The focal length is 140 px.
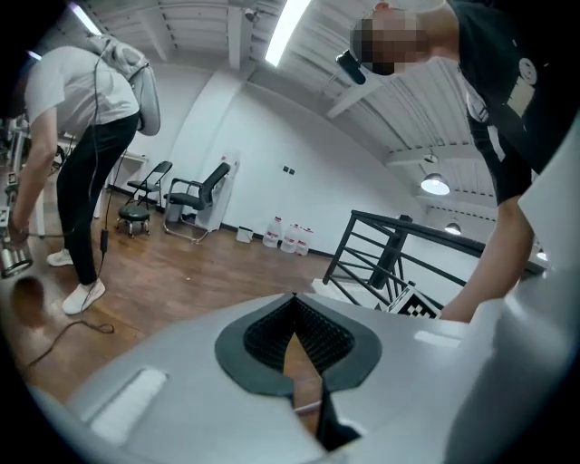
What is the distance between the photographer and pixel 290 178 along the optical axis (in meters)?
2.36

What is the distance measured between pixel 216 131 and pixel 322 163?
1937 mm

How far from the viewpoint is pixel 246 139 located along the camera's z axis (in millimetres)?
1970

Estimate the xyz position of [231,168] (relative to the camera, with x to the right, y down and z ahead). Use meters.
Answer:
(-0.860, -0.929, 1.802)

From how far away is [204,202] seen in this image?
1.30 metres

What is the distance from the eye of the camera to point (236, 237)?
205.7 cm

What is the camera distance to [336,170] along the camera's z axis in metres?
2.56

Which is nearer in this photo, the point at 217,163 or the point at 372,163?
the point at 217,163

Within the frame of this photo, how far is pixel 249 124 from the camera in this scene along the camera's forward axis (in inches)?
75.14

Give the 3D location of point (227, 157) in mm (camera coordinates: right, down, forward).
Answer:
(-916, -1076, 1730)

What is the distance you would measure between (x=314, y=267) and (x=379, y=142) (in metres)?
3.21

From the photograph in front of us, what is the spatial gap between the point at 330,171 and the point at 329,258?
1856 millimetres

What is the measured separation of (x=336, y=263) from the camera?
1322 mm

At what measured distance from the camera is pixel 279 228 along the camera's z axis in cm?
233.6

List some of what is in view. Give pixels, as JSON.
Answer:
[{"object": "black railing", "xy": [391, 245]}]

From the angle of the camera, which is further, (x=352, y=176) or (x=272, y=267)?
(x=352, y=176)

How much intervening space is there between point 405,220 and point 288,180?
2.00 metres

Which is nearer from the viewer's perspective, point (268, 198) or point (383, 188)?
point (268, 198)
